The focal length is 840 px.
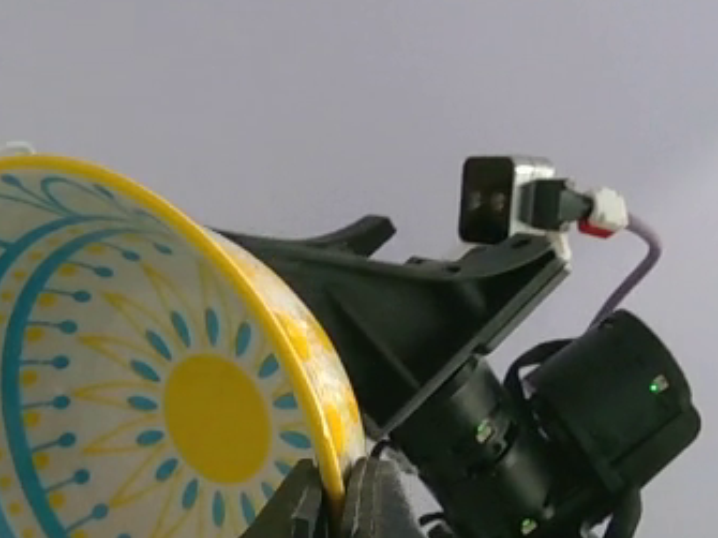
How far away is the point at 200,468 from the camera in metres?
0.19

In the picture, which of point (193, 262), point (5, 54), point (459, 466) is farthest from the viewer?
point (5, 54)

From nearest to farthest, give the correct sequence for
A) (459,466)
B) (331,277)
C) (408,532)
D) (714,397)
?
(408,532) → (331,277) → (459,466) → (714,397)

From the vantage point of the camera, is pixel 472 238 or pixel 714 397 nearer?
pixel 472 238

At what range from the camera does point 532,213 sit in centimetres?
37.9

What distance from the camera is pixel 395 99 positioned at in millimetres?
733

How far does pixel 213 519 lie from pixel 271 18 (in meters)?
0.59

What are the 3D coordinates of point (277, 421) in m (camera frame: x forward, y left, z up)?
(0.181, 0.018, -0.033)

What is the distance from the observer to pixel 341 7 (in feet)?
2.39

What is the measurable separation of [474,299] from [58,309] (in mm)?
160

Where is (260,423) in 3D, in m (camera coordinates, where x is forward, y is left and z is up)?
(0.184, 0.022, -0.034)

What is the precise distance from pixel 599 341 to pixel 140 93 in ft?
1.53

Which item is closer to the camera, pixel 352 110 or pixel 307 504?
pixel 307 504

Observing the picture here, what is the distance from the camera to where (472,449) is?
0.36 meters

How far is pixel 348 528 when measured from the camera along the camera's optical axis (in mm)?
108

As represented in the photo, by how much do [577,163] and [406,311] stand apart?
49.0cm

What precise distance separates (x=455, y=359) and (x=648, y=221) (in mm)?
509

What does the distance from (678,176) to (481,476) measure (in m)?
0.48

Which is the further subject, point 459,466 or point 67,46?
point 67,46

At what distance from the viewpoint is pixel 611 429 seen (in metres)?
0.38

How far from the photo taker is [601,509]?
386 mm

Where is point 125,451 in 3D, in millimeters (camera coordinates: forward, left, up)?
(195, 55, -43)

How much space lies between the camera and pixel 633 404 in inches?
15.03
